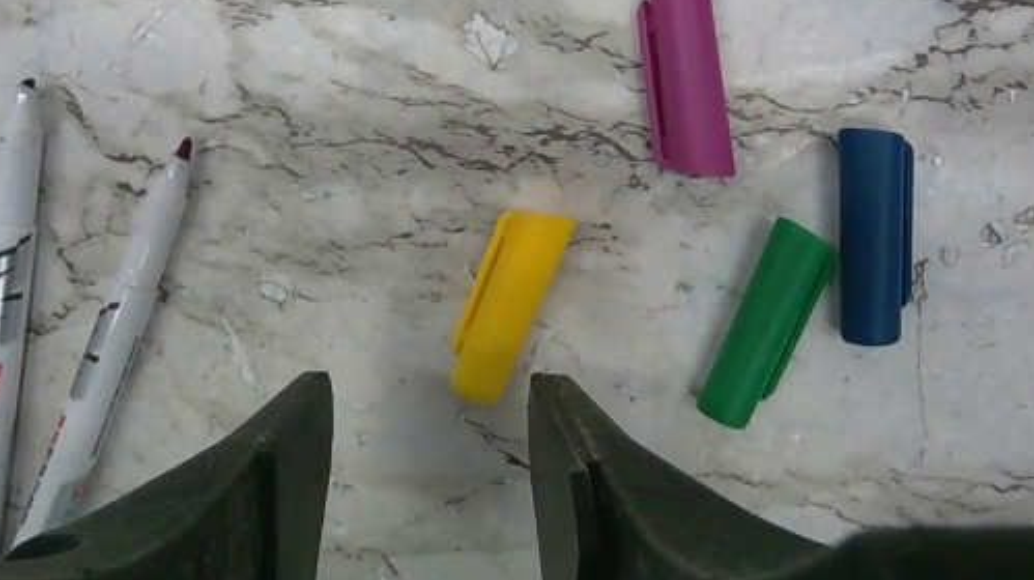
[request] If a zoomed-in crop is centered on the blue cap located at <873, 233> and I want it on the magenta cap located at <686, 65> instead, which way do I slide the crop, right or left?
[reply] left
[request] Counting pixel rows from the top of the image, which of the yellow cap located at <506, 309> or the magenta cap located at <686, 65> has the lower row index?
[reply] the magenta cap
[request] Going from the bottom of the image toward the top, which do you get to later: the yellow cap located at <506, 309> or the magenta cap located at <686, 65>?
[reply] the magenta cap
